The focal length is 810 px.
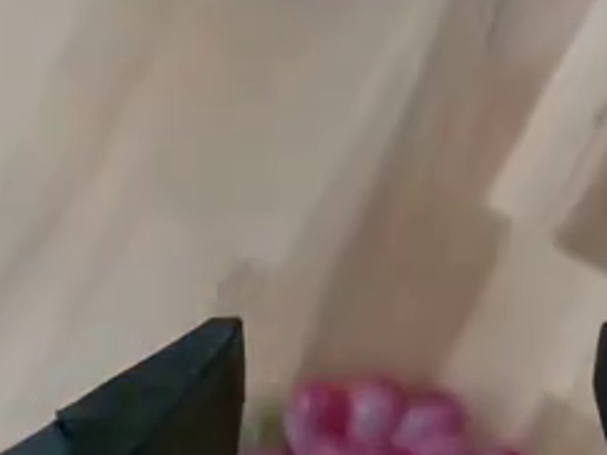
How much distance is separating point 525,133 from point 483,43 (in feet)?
0.098

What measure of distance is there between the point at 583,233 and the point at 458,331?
48mm

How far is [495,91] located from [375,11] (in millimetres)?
43

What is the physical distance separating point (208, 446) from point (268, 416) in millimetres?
161

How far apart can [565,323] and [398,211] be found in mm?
61

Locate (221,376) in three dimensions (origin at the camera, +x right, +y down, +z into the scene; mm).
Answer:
(-9, 17, 91)

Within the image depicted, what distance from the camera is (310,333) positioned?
0.802ft

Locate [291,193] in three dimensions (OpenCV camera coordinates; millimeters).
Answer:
(-3, -10, 244)

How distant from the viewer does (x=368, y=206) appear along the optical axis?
0.243 metres

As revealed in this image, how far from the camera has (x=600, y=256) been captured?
239mm

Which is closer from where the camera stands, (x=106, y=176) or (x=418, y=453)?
(x=418, y=453)

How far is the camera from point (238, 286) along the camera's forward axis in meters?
0.245

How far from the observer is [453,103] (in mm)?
241

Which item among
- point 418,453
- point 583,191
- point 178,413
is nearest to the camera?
point 178,413

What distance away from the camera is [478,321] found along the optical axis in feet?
0.792

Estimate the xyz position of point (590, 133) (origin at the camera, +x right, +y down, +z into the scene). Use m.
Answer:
(0.087, -0.028, 0.239)

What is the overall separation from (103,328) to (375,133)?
0.100m

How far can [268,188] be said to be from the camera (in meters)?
0.244

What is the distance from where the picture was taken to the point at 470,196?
0.241 metres

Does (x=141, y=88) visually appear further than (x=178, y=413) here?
Yes

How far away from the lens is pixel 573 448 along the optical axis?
241mm

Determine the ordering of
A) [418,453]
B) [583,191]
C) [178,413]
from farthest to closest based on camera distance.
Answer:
[583,191], [418,453], [178,413]

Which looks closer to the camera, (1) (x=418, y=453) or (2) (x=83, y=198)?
(1) (x=418, y=453)
